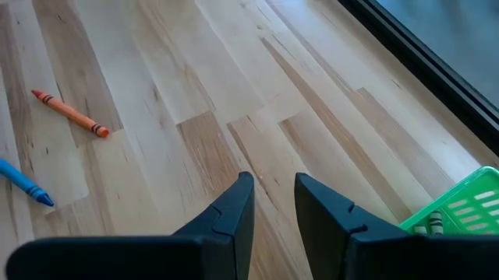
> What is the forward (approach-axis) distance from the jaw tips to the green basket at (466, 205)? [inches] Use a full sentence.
Depth-wise, along the approach, the green basket at (466, 205) lies in front of the fingers by 3.2 in.
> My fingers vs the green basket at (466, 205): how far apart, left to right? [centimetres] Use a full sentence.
The side offset from the fingertips to the green basket at (466, 205) works out to 16.6 cm to the right.
